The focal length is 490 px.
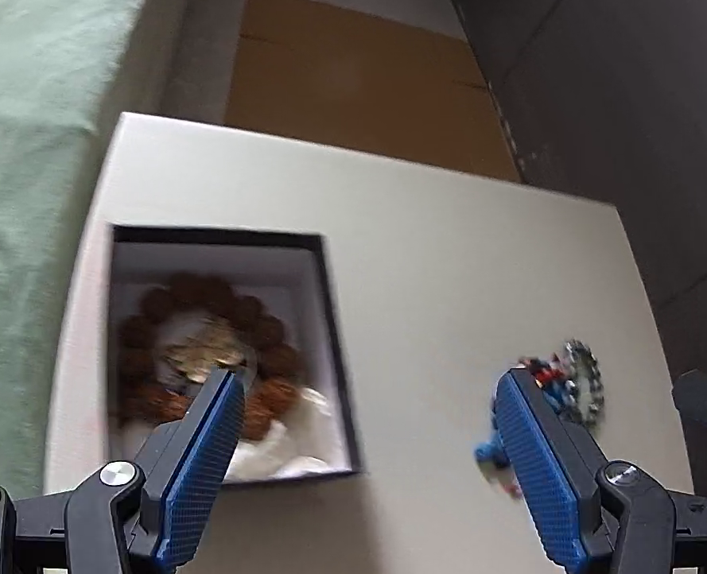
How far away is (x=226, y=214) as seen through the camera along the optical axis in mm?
290

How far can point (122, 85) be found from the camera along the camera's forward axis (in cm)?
35.5

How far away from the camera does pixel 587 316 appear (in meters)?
0.351

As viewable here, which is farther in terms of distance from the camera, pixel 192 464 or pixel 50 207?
pixel 50 207

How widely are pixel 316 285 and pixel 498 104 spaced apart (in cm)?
113.4

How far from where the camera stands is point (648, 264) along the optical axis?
2.415 ft

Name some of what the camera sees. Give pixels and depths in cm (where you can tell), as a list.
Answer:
- black jewelry box [333, 360]: 21.5 cm
- white table [444, 252]: 33.3 cm
- dark bead bracelet [587, 373]
- brown bead bracelet [269, 325]

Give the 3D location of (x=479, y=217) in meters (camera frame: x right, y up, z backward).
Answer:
(0.096, 0.052, -0.360)

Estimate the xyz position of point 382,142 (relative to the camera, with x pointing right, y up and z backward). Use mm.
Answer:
(60, 303, -1000)

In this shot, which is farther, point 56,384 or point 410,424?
point 410,424

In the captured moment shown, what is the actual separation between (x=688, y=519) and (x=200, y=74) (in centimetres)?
105.8

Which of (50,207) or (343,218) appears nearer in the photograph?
(50,207)

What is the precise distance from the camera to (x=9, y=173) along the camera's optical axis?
0.248 meters

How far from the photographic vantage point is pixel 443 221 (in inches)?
13.62

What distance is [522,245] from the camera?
363mm

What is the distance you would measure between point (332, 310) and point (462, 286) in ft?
0.432

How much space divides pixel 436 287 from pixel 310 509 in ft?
0.530

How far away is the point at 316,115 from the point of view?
0.977m
